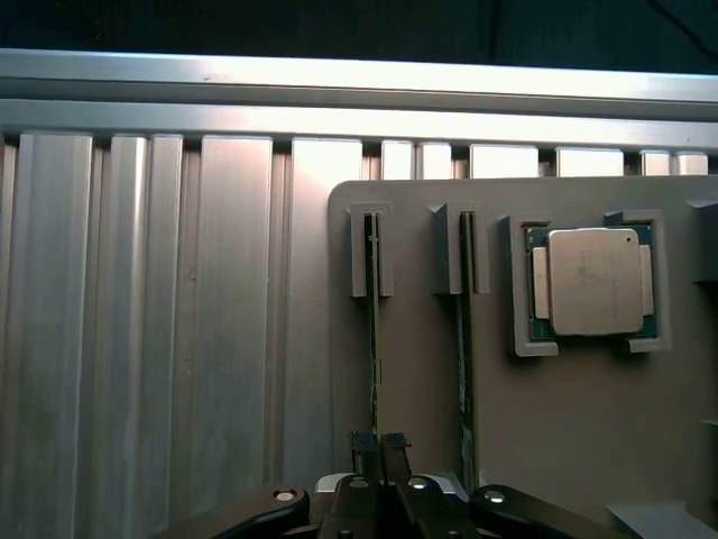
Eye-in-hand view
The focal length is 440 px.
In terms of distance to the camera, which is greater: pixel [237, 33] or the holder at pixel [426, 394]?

Pixel [237, 33]

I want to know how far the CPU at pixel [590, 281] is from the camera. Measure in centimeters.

Around 17.5 centimeters

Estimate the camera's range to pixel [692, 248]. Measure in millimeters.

Around 192 millimeters

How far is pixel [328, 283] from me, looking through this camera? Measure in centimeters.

Around 19.1 centimeters

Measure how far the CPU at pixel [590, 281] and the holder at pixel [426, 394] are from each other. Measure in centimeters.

Around 8.0 centimeters

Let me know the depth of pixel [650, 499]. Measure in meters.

Around 0.187 meters

